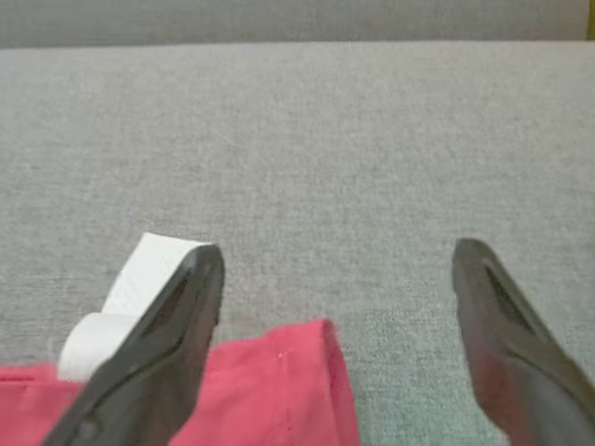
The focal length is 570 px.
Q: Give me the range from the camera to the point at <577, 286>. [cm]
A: 18.6 centimeters
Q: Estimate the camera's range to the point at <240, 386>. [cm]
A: 16.0 centimeters
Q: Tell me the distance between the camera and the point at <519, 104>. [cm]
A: 25.2 centimeters
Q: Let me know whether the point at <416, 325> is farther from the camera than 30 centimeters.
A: nope
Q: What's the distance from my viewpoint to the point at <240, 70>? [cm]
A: 27.8 centimeters
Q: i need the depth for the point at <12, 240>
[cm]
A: 20.2 centimeters
